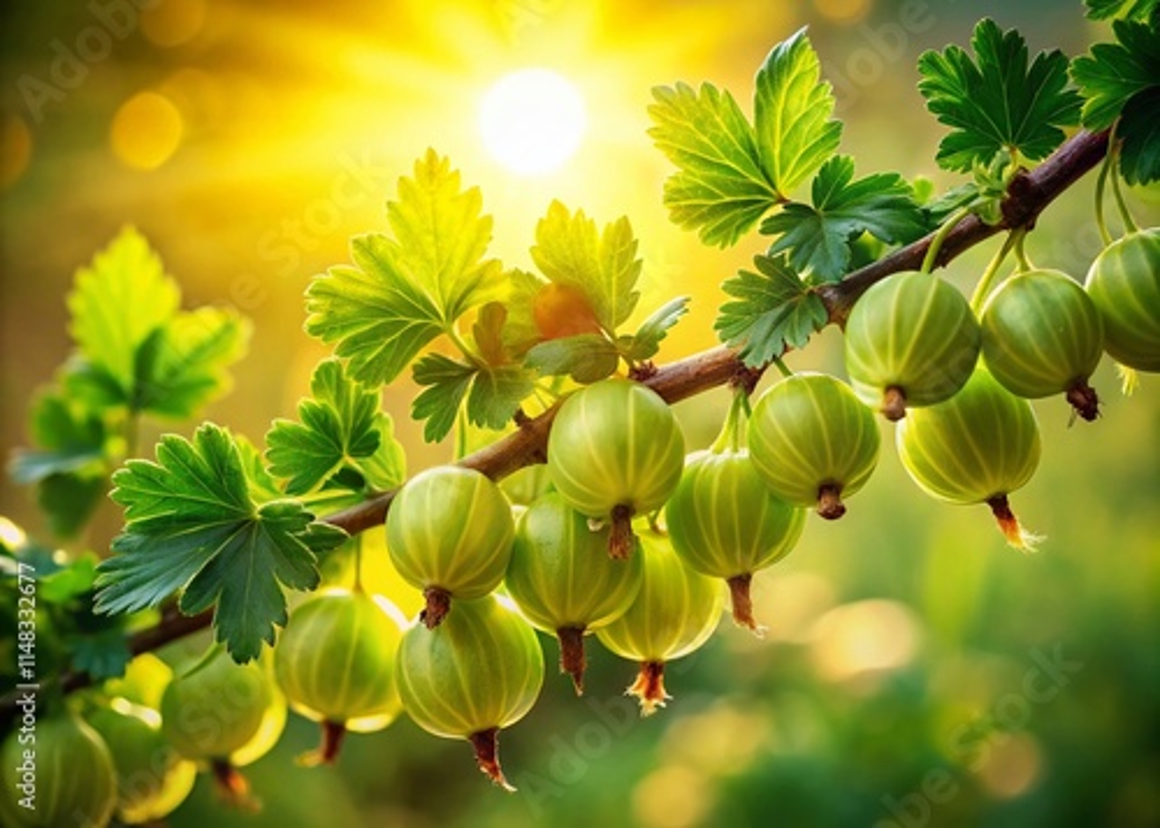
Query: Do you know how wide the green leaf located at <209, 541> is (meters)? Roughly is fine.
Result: Close to 0.03 meters.
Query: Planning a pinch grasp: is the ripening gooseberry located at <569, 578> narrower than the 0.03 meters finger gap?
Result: yes
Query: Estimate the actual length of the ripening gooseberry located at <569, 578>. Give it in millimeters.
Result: About 25 millimeters, I think.
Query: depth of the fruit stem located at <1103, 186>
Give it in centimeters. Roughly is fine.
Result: That's 20 centimeters.
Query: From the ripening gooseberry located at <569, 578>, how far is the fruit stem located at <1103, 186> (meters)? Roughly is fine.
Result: It's about 0.08 meters.
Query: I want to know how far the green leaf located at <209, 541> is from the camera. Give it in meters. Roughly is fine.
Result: It's roughly 0.22 meters from the lens.
